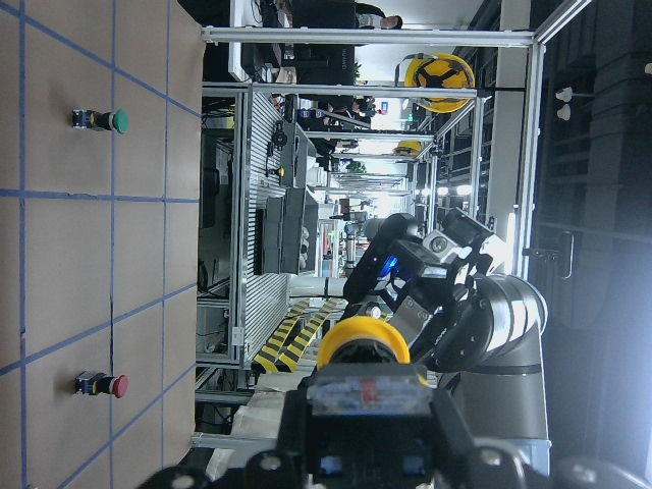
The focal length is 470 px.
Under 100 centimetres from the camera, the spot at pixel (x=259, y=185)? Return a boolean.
False
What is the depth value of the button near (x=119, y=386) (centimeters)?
79.7
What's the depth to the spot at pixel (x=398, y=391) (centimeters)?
13.5
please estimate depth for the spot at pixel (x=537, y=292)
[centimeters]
43.6
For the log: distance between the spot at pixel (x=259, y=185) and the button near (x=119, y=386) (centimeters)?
142.2
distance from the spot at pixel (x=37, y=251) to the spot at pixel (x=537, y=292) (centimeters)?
67.1
